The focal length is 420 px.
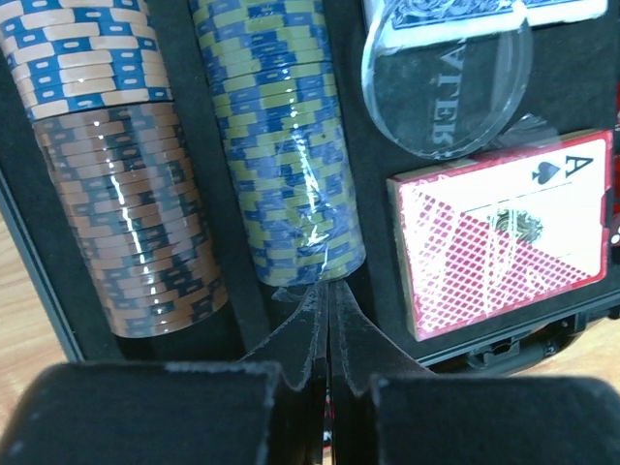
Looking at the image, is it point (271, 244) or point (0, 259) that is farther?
point (0, 259)

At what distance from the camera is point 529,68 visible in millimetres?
138

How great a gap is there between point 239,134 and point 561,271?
0.140m

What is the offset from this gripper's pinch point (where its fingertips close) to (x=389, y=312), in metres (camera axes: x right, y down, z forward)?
(0.025, 0.013, 0.015)

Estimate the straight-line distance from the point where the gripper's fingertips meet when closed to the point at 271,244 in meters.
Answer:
0.028

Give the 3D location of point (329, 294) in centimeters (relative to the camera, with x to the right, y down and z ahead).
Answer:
(0.6, 1.8, 12.3)

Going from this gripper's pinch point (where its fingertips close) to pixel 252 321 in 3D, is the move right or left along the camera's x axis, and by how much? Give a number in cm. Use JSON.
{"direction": "left", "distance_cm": 2.8}

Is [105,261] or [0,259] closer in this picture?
[105,261]

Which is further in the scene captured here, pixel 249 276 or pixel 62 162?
pixel 249 276

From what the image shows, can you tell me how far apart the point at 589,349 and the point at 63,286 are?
11.96 inches

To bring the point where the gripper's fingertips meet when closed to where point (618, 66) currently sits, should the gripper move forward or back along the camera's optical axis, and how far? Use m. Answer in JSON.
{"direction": "forward", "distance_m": 0.028}

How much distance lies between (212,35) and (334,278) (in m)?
0.082

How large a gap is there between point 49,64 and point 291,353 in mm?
93

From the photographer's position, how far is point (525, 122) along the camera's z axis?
0.497ft

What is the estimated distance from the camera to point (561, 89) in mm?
154

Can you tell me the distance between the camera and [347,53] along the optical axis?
134 mm

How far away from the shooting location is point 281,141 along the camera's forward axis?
12.4 centimetres

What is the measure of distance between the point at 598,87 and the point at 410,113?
84mm

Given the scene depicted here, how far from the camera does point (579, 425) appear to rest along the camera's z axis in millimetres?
31

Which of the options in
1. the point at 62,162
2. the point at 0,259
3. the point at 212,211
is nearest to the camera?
the point at 62,162

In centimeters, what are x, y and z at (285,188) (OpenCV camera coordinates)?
(-0.7, -1.3, 12.9)

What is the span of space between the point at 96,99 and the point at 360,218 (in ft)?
0.293

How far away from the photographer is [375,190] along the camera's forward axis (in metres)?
0.150

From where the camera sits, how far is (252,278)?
150 mm

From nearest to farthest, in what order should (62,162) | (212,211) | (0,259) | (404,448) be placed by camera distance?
(404,448), (62,162), (212,211), (0,259)

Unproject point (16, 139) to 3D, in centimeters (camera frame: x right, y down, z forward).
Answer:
(-8.4, -2.7, 12.4)

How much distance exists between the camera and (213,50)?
0.120 meters
